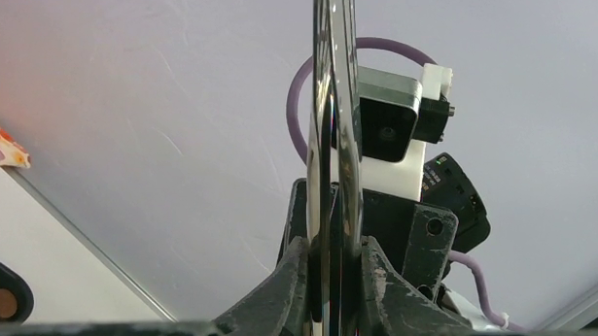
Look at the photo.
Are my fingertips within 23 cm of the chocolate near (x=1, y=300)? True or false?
false
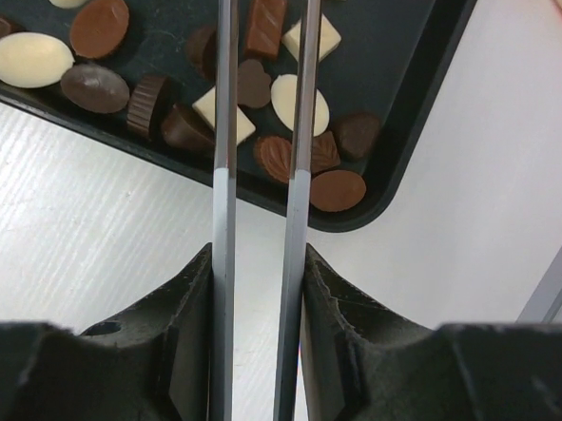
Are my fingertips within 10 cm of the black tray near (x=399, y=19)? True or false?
false
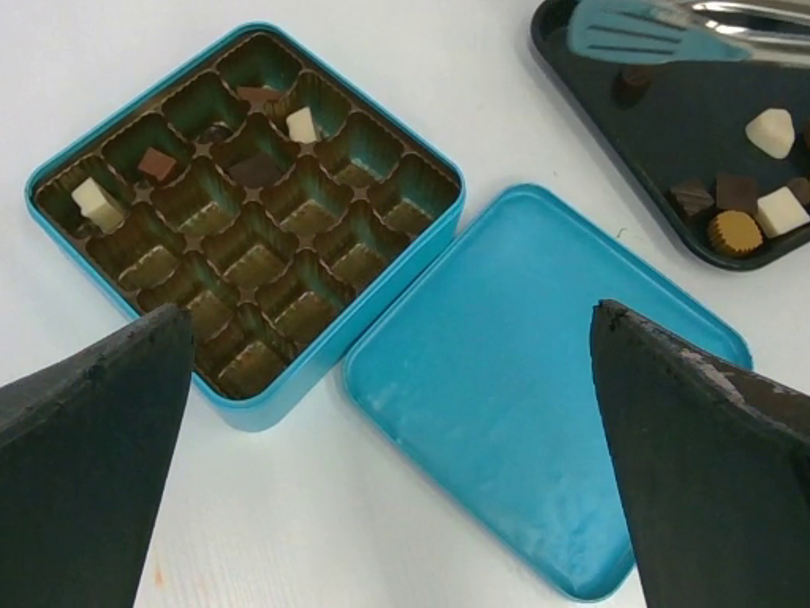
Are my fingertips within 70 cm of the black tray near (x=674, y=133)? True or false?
true
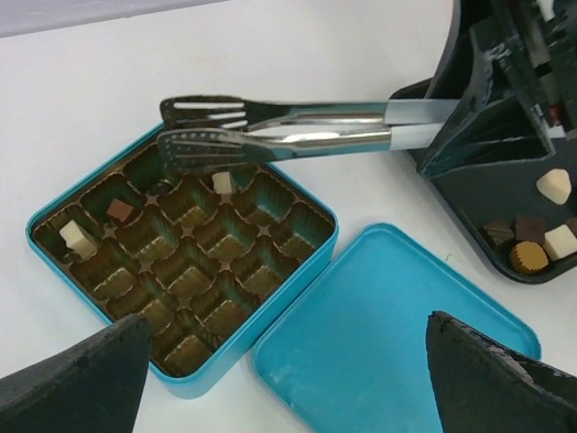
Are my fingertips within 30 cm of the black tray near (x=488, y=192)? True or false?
false
